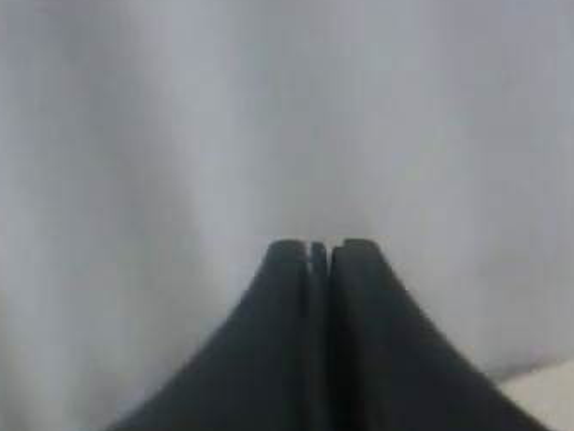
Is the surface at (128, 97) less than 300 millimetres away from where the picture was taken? No
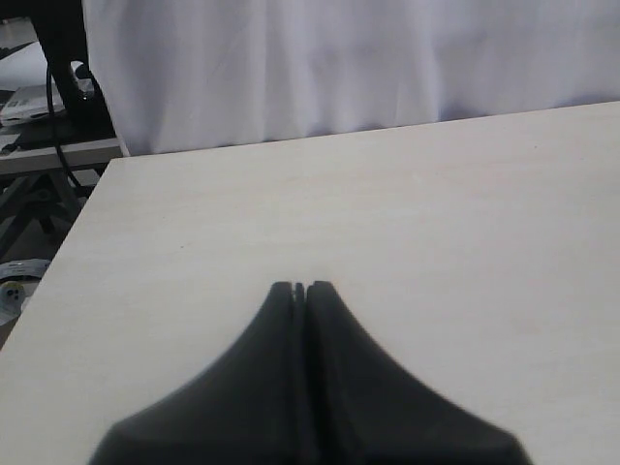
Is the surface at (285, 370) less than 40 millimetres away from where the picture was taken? No
